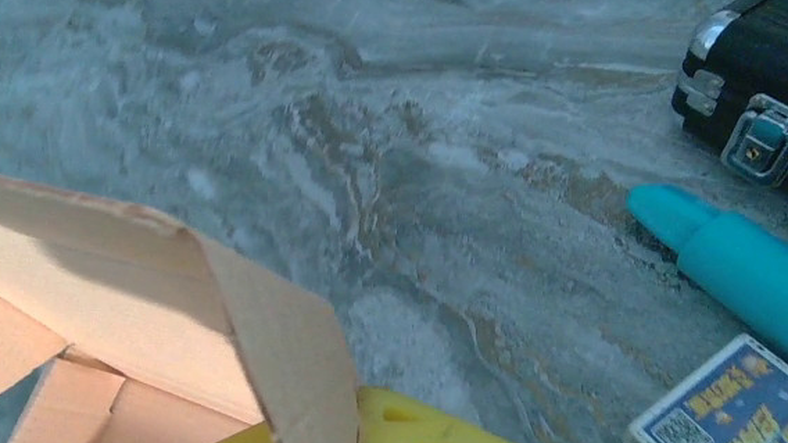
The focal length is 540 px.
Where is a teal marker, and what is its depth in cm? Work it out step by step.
Position in the image: (720, 247)
Opposite edges: (699, 285), (750, 221)
Size in pixels = sqrt((750 - 699)^2 + (285 - 221)^2) = 82 px
Real size ≈ 3.1 cm
Distance = focal length * real size / size in pixels = 540 * 3.1 / 82 = 20.4 cm
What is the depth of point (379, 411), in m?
0.083
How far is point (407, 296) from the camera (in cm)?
26.1
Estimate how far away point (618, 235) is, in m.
0.255
